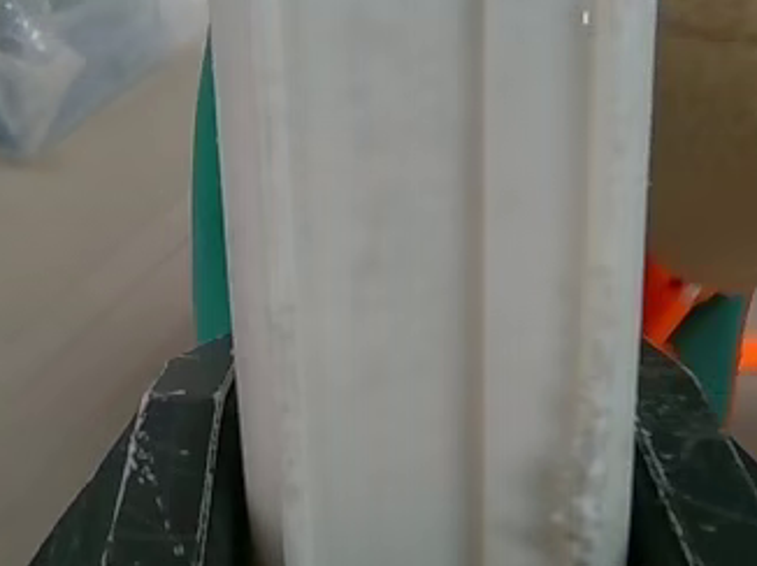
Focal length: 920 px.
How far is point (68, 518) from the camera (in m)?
0.065
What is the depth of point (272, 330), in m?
0.062
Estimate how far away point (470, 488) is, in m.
0.063
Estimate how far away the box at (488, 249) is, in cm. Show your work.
Real size ≈ 2.7 cm
Endpoints: (228, 249), (642, 249)
Size in the image = 642 - 228 = 414 px
Depth = focal length * real size / size in the image = 920 * 2.7 / 414 = 6.0 cm
